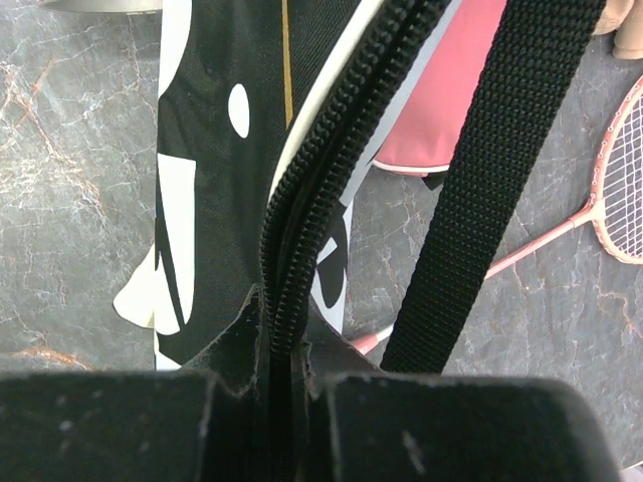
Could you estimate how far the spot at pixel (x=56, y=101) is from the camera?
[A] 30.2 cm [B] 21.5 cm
[B] 21.5 cm
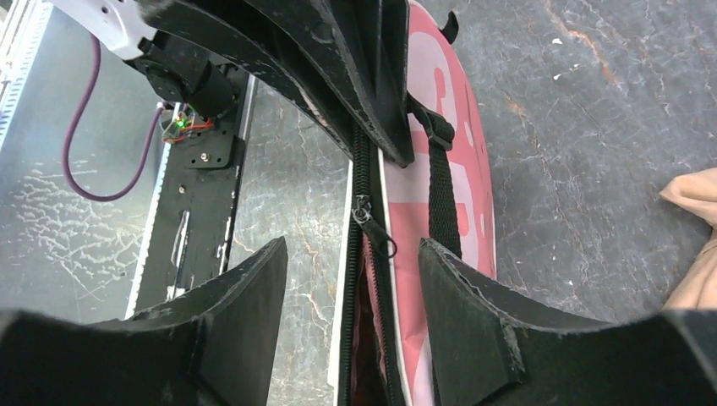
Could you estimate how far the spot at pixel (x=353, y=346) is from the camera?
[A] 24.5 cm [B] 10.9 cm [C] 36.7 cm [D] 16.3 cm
[D] 16.3 cm
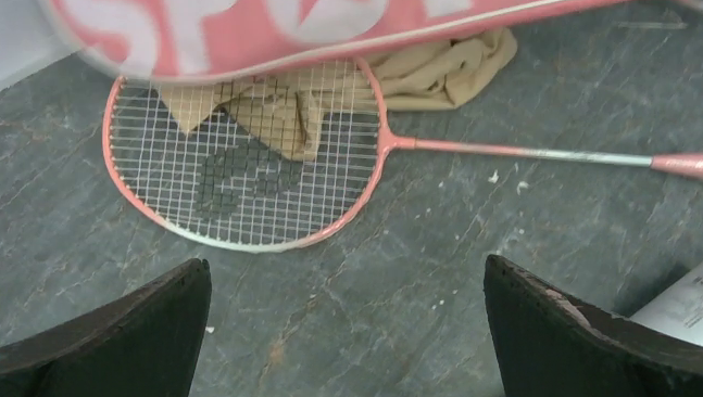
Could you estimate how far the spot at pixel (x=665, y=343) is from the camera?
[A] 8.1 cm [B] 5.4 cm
[A] 8.1 cm
